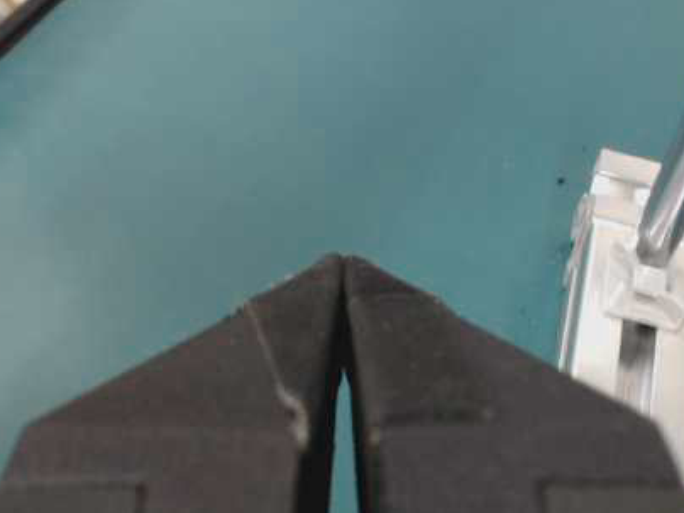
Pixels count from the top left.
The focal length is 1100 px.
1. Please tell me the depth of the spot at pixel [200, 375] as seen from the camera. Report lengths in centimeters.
9.6 cm
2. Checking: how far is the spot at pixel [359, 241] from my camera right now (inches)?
12.2 in
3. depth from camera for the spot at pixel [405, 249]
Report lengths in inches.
12.1 in
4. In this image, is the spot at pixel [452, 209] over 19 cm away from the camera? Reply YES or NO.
YES
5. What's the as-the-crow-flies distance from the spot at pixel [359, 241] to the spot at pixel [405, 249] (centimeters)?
1.3 cm
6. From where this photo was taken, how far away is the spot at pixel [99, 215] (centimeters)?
30.3 cm
